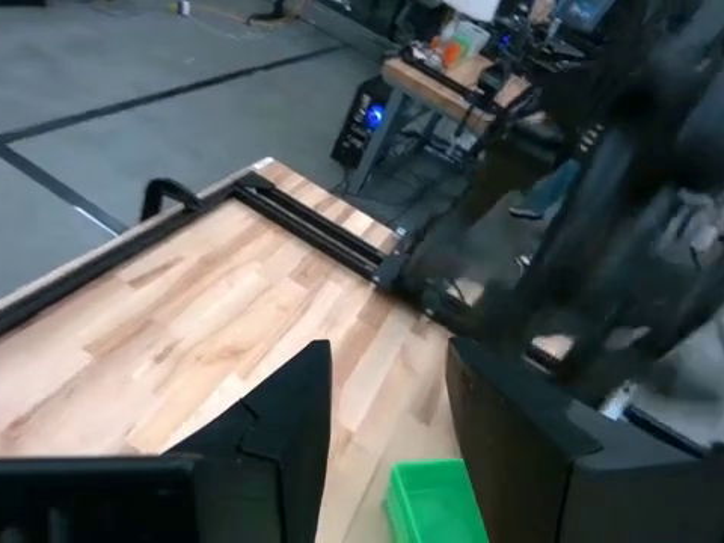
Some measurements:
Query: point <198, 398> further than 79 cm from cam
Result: no
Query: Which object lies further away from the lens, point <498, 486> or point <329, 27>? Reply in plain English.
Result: From the camera's viewpoint, the farther of point <498, 486> and point <329, 27> is point <329, 27>.
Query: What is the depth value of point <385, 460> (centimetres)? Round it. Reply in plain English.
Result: Point <385, 460> appears at a camera distance of 63 cm.
